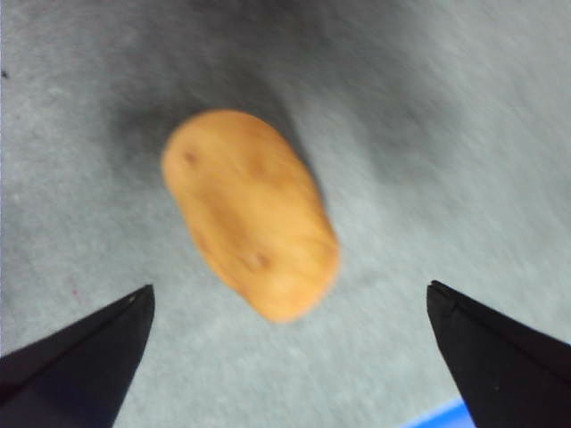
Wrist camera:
You're looking through the wrist camera. How would you move to aim straight at the tan potato at (246, 196)? A rough figure will do.
1 inch to the left, then 1 inch up
